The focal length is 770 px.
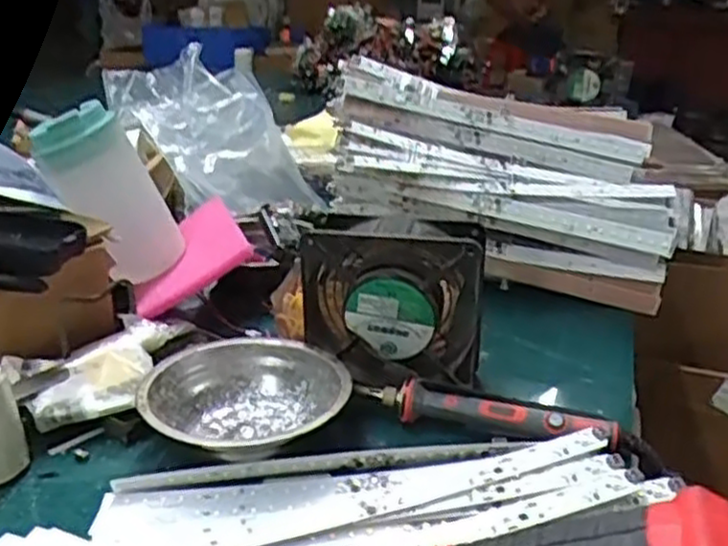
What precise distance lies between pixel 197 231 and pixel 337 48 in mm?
1128

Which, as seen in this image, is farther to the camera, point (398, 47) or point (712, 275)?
point (398, 47)

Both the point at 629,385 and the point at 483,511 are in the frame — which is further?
the point at 629,385

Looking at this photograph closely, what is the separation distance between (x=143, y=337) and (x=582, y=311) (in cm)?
37.8

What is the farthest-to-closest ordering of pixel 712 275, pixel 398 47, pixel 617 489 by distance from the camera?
1. pixel 398 47
2. pixel 712 275
3. pixel 617 489

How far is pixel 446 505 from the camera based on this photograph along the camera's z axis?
16.34 inches

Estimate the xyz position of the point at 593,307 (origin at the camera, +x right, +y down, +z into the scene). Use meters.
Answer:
(0.206, 0.031, 0.687)

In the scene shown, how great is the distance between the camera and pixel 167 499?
0.433 m

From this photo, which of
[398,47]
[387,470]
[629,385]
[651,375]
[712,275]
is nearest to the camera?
[387,470]

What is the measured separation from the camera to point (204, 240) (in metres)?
0.655

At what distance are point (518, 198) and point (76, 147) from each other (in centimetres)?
36.6

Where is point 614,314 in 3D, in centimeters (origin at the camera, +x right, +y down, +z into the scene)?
(22.3, 3.7, 68.2)

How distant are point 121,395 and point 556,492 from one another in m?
0.276

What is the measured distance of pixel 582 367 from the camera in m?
0.584

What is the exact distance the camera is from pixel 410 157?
677 mm

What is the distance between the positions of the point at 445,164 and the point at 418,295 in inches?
8.35

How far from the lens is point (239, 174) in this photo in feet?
2.844

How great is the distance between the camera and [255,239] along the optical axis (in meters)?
0.741

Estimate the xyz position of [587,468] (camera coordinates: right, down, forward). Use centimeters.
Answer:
(12.5, 10.9, 42.6)

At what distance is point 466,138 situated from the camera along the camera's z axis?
2.376 feet

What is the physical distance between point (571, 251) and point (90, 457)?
1.364 feet

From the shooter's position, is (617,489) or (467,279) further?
(467,279)

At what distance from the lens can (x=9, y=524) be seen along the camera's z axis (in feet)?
1.382
